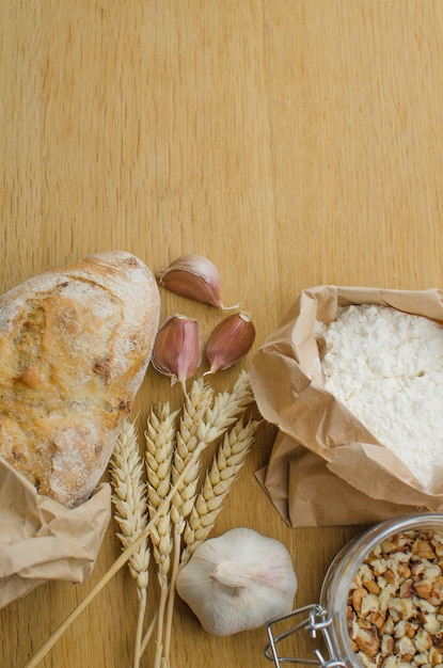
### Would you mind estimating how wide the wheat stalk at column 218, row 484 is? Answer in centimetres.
1.3 centimetres

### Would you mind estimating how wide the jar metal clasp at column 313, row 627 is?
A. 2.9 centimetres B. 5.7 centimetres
A

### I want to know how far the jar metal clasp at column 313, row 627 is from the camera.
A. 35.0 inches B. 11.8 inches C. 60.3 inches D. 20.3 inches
D

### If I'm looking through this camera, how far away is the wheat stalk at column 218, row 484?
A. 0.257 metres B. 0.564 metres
B

